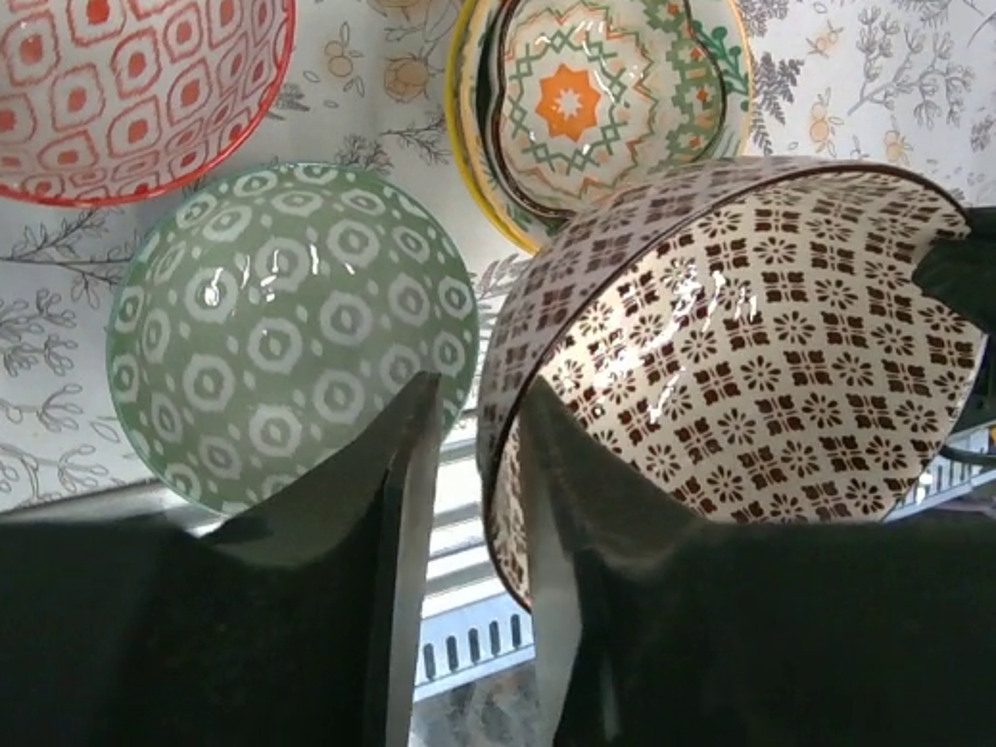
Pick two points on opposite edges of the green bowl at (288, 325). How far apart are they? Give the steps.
Physical span: about 11.4 cm
Opposite edges: (112, 393), (460, 254)
Span in the image = sqrt((460 - 112)^2 + (393 - 254)^2) = 375 px
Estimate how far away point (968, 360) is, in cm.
16.2
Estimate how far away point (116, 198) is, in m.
0.21
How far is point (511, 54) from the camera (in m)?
0.27
